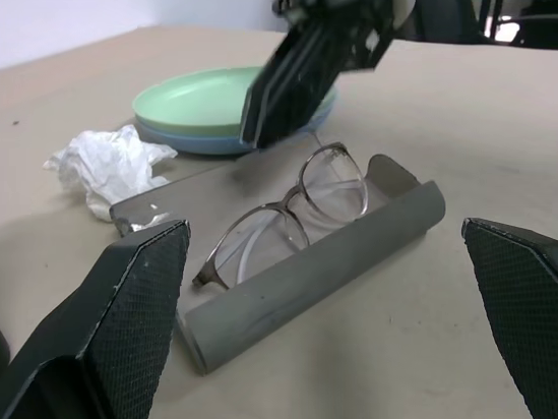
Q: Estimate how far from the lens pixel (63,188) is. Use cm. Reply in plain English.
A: 32.0 centimetres, roughly.
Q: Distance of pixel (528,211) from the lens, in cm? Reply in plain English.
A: 25.3 centimetres, roughly.
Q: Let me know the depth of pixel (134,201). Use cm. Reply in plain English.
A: It's roughly 27.4 centimetres from the lens.
